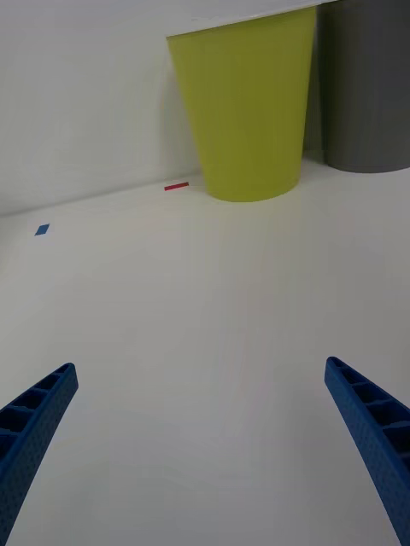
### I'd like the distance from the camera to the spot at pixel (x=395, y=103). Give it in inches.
Estimated at 18.1 inches.

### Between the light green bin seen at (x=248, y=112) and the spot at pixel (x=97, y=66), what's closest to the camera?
The light green bin seen at (x=248, y=112) is nearer.

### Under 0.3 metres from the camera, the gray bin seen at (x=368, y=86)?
No

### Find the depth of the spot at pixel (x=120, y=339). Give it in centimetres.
33.0 centimetres.

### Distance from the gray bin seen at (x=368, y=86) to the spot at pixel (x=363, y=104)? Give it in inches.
0.9 inches or so.

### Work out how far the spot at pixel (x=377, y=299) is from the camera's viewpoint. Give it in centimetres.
31.3 centimetres.

